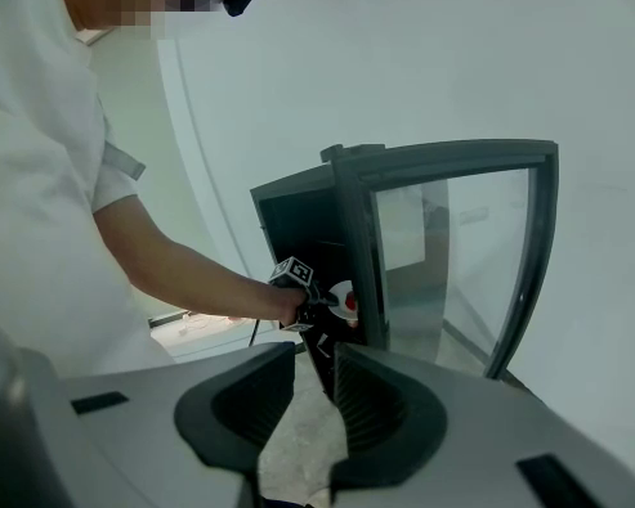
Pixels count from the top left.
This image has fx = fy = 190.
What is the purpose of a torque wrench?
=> A torque wrench is used to tighten fasteners to a specified torque.
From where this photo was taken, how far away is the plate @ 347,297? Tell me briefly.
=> 55.5 cm from the camera.
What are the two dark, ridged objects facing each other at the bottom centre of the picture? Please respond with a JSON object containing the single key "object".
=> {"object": "gripper jaws"}
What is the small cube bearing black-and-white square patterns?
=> A visual marker cube
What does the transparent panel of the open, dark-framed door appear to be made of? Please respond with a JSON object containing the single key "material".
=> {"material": "glass or clear plastic"}
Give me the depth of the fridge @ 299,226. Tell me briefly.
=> 54.3 cm or so.
